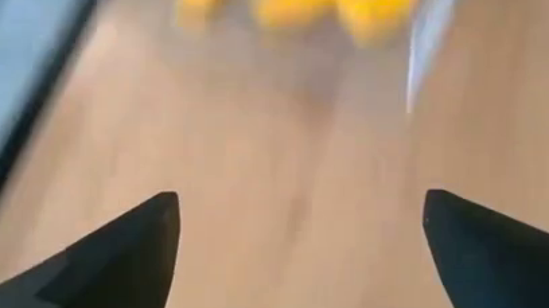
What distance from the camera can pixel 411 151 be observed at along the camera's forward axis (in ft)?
0.819

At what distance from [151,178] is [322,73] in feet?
0.452

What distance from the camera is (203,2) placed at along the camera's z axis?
0.357 metres

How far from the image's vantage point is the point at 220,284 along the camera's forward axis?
257 millimetres

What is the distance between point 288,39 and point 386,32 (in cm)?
6.9

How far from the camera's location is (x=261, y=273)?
9.89 inches

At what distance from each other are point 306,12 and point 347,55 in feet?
0.171

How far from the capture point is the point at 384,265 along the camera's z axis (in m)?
0.231

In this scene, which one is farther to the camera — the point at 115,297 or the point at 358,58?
the point at 358,58

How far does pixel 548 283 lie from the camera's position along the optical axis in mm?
69

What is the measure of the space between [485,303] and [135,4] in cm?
38.2

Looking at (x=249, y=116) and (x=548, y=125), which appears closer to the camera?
(x=548, y=125)

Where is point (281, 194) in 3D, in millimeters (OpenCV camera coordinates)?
(4, 24, 266)

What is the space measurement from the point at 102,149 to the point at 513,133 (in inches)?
10.86

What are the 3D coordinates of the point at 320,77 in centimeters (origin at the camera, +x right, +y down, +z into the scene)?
(3.1, -5.1, 28.9)

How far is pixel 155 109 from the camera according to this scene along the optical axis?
0.328m

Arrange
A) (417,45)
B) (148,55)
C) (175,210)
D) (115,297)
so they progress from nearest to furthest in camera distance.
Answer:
(115,297), (175,210), (417,45), (148,55)

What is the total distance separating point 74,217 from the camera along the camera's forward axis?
313 millimetres

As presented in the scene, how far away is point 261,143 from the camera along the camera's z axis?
285 mm

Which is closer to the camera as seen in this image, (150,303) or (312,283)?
(150,303)

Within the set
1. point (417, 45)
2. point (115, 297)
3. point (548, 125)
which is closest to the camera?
point (115, 297)

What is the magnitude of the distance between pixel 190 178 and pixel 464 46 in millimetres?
193

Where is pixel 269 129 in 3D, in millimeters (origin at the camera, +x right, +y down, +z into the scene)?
(-3, -16, 287)
